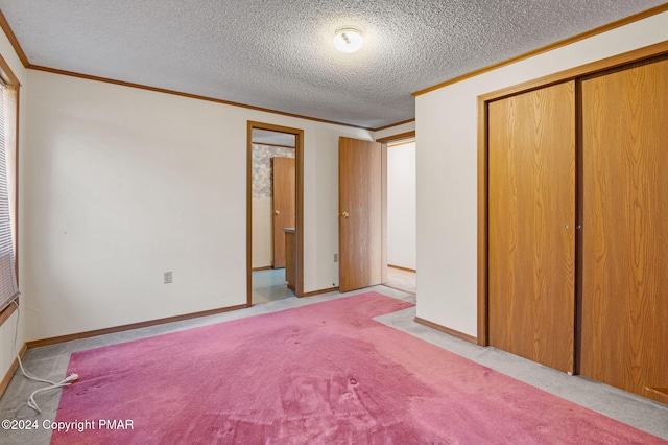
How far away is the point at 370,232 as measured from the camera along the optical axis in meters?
4.73

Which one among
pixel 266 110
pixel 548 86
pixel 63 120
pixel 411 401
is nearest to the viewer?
pixel 411 401

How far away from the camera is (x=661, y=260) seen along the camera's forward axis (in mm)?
1892

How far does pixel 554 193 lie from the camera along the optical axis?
231cm

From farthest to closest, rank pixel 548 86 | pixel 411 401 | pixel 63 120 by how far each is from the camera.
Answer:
pixel 63 120, pixel 548 86, pixel 411 401

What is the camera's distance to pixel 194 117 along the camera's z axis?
339 cm

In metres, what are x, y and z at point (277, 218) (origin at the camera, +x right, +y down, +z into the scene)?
(-1.10, -0.07, 6.27)

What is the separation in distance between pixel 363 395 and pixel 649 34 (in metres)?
2.72

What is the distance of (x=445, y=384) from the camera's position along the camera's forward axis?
83.1 inches

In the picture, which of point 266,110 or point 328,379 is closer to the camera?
point 328,379

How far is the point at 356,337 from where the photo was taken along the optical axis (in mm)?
2881

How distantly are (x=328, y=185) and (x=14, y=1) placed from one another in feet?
10.6

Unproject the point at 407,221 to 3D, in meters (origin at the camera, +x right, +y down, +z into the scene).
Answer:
(1.42, -0.01, 6.28)

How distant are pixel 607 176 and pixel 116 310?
405 centimetres

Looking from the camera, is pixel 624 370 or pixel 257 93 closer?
pixel 624 370

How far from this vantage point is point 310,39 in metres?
2.25

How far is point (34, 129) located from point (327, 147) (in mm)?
2964

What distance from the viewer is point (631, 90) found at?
1979 millimetres

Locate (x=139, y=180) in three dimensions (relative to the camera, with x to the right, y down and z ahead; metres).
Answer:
(-1.86, -0.40, 3.11)

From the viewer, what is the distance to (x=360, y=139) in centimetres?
471

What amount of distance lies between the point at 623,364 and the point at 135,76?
4.28 metres

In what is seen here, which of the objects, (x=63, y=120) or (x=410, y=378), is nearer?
(x=410, y=378)

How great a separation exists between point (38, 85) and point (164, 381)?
8.59ft
